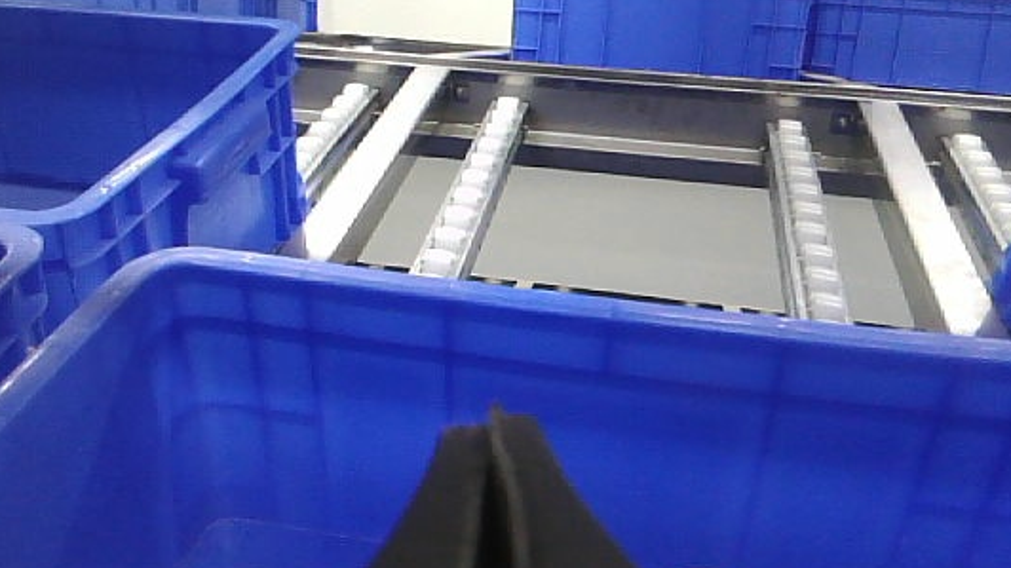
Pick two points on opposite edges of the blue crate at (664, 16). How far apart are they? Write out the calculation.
Actual size ~ 42.4 cm
Edge pixels: (516, 9), (806, 24)
Apparent size = sqrt((806 - 516)**2 + (24 - 9)**2) = 290 px
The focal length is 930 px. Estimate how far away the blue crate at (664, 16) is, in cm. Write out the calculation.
Distance = focal length * actual size / apparent size = 930 * 42.4 / 290 = 136.0 cm
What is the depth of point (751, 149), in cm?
103.8
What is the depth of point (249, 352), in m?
0.436
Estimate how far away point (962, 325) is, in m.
0.633
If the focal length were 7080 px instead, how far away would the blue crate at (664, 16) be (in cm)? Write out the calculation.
Distance = focal length * actual size / apparent size = 7080 * 42.4 / 290 = 1035.1 cm
